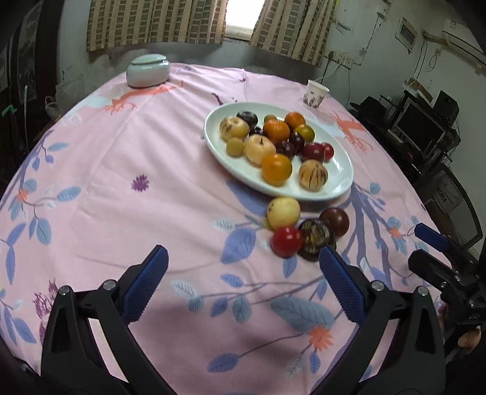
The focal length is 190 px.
1. If your eyes travel up the frame, which of the pale yellow fruit at (282,210) or the dark wrinkled fruit at (284,147) is the final one they meet?
(a) the dark wrinkled fruit (b) the pale yellow fruit
(a) the dark wrinkled fruit
2. Would the dark wrinkled fruit at (284,147) need a longer hook than the red cherry tomato at (287,240) to pull it in to the camera?
(a) yes (b) no
(a) yes
3. Which side of the image centre is crowded by the white oval plate at (340,167), right or left?
(a) right (b) left
(a) right
4. Would cropping away the right half of this picture keep the part of the white oval plate at (340,167) in view?
(a) no (b) yes
(a) no
